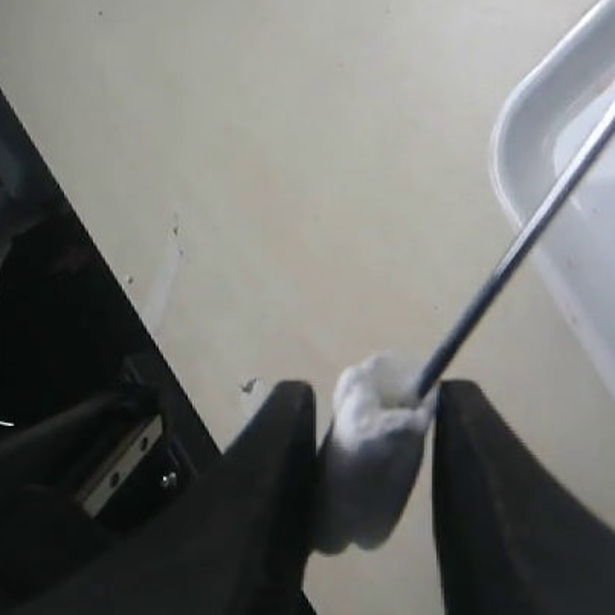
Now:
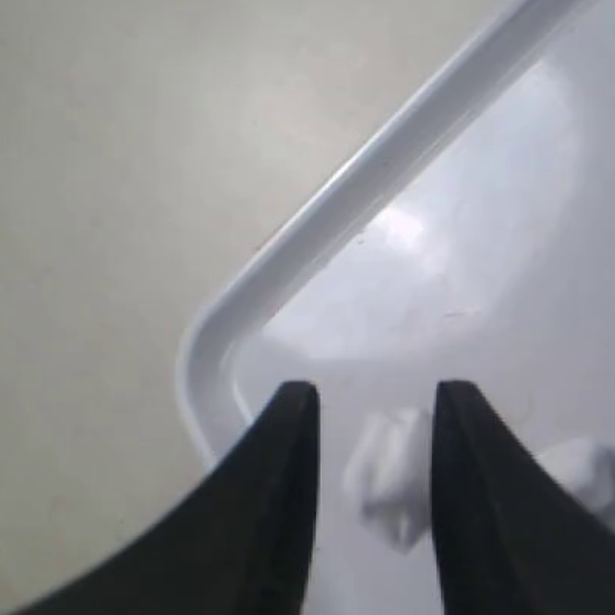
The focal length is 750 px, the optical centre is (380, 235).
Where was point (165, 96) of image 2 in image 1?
out of view
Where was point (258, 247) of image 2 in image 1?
[580, 15]
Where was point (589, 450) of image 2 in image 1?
out of view
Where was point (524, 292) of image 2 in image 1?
out of view
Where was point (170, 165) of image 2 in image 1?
out of view
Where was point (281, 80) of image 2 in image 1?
out of view
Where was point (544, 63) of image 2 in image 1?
out of view
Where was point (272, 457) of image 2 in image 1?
on the gripper
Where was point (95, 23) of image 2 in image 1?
out of view
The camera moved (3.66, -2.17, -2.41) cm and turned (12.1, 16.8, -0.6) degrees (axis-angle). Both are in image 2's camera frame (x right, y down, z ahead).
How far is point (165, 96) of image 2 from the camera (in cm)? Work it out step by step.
In image 1: out of view, so can't triangulate
Depth by eye: about 33.0 cm
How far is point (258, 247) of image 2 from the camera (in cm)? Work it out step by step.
In image 1: (580, 15)
Lens distortion: small
With the camera's turn undone = (580, 15) rotated by (-12.1, -16.8, 0.6) degrees = (353, 185)
Parallax in x = 353 - 258 = 95 px
Pixels from centre = 353 - 380 = -27 px
Depth = (focal length * move right - pixels from centre * move ahead) / parallax = (750 * 3.66 - (-27) * (-2.41)) / 95 = (2745 - 65.07) / 95 = 2679.93 / 95 = 28.2 cm
